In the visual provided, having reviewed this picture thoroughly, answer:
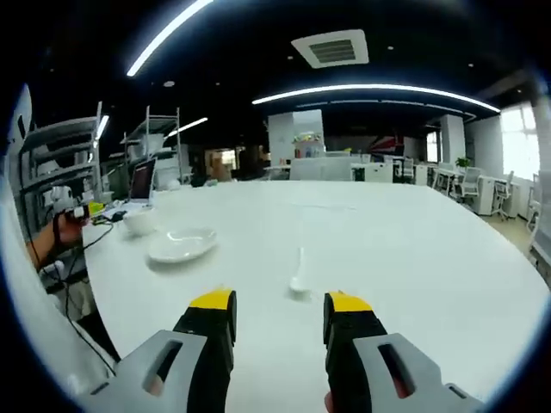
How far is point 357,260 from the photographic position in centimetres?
25.2

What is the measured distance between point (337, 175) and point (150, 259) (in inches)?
44.71

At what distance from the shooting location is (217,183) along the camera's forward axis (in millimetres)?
1339

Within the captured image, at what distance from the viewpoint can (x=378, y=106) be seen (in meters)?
4.163

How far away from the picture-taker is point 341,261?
0.255 m

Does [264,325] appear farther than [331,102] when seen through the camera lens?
No

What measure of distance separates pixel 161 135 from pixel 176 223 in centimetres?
292.4

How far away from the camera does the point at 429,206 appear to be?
0.464 metres

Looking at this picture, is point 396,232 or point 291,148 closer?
point 396,232

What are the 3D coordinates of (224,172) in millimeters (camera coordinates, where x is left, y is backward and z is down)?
(1727, -5428, -1104)

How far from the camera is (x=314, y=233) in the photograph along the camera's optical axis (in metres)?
0.365

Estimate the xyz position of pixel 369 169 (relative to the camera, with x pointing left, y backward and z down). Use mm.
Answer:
(-1569, -2850, -661)

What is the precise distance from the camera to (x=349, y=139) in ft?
15.948

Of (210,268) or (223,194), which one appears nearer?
(210,268)

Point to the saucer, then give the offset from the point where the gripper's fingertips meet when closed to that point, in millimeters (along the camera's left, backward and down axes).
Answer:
(181,244), offset (220, -213, 23)

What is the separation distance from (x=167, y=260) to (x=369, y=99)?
5.286 metres

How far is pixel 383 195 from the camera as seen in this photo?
0.636 meters

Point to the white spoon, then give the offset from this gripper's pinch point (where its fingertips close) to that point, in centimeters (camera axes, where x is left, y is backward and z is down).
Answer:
(299,274), offset (-1.5, -11.0, 3.6)

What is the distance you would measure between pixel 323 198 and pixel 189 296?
0.561 m
